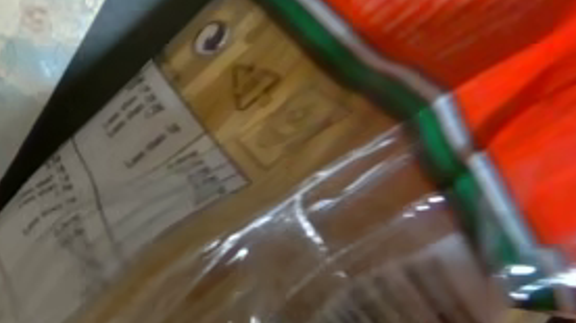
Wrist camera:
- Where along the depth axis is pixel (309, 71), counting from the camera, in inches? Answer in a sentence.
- The depth of pixel (309, 71) is 3 in.
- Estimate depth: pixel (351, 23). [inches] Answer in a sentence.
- The range from the camera to pixel (351, 23) is 3 in.
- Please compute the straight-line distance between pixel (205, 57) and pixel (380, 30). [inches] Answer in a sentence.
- Pixel (205, 57) and pixel (380, 30) are 1 in apart.
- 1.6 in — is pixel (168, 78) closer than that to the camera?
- Nope
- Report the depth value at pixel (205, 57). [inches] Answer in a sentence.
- The z-distance from the camera to pixel (205, 57) is 3 in.
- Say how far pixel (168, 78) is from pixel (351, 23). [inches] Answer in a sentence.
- The 3D distance between pixel (168, 78) and pixel (351, 23) comes to 1 in.
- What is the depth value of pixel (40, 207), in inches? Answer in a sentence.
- Pixel (40, 207) sits 3 in from the camera.
